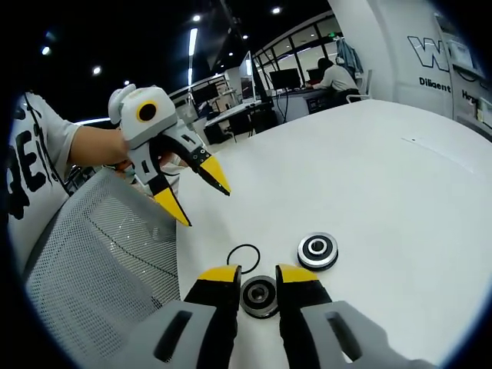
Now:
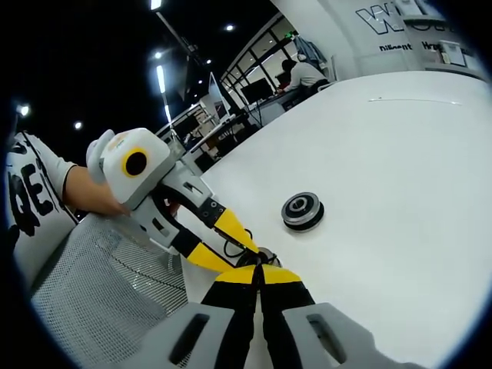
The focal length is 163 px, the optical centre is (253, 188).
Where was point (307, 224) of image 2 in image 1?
[321, 268]
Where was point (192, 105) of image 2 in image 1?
[216, 74]
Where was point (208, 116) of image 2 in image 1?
[229, 89]
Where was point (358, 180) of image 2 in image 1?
[376, 233]
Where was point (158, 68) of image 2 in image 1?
[193, 31]
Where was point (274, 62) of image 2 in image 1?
[310, 56]
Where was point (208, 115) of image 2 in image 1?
[230, 89]
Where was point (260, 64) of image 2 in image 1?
[295, 53]
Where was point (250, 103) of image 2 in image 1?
[274, 88]
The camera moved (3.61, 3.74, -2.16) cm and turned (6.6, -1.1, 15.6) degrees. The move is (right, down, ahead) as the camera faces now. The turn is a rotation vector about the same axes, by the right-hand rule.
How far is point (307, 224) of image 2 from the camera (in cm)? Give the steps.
In image 1: (321, 268)
Lens distortion: too large to triangulate
Depth ≈ 14.6 cm
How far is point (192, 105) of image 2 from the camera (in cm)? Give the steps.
In image 1: (216, 74)
Lens distortion: too large to triangulate
Depth ≈ 423.3 cm
